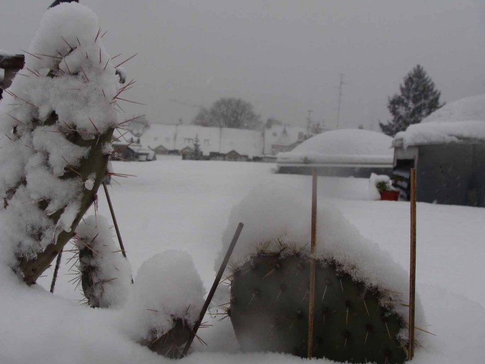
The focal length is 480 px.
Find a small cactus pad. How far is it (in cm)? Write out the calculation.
Pixel: (333, 317)
Edges: (231, 287), (402, 344)
Size in the image = √((402 - 231)² + (344 - 287)²) = 180 px
Actual size ≈ 16.3 cm
Distance = focal length × actual size / size in the image = 480 × 16.3 / 180 = 43.5 cm
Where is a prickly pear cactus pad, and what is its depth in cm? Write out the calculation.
Pixel: (44, 146)
Edges: (5, 260), (89, 10)
Size in the image = √((89 - 5)² + (260 - 10)²) = 264 px
Actual size ≈ 24.5 cm
Distance = focal length × actual size / size in the image = 480 × 24.5 / 264 = 44.5 cm
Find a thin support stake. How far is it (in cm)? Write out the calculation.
Pixel: (412, 267)
Edges: (411, 358), (412, 168)
Size in the image = √((412 - 411)² + (358 - 168)²) = 190 px
Actual size ≈ 16.6 cm
Distance = focal length × actual size / size in the image = 480 × 16.6 / 190 = 41.9 cm
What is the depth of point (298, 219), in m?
0.459
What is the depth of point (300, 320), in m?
0.441
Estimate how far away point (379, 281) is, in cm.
43.3
